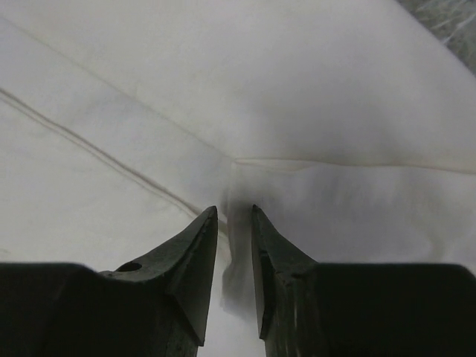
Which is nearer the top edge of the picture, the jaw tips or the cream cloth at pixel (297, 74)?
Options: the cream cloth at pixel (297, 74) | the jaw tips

the cream cloth at pixel (297, 74)

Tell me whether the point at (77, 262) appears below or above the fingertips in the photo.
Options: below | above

below

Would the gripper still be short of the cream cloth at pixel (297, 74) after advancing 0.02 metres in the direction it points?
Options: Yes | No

Yes

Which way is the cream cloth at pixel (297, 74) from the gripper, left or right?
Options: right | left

right

